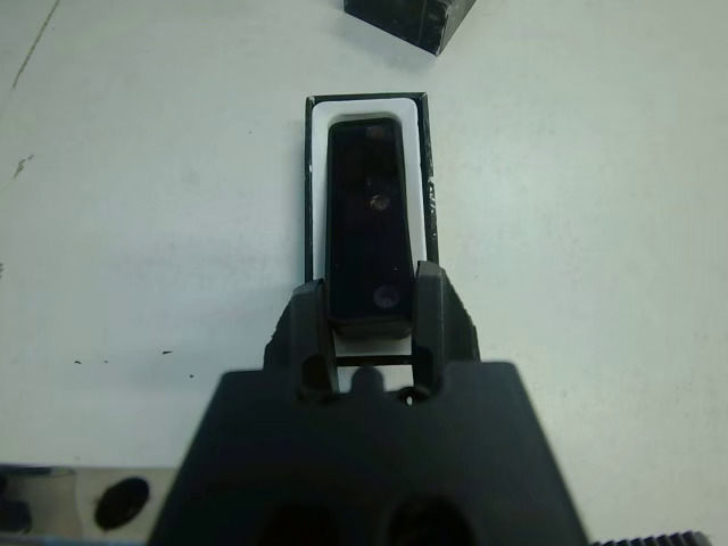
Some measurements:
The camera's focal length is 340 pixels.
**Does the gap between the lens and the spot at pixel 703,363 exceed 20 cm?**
no

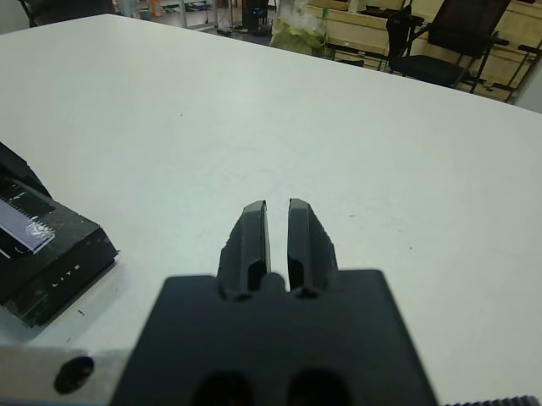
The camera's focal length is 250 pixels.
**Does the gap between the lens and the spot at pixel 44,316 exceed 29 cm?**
no

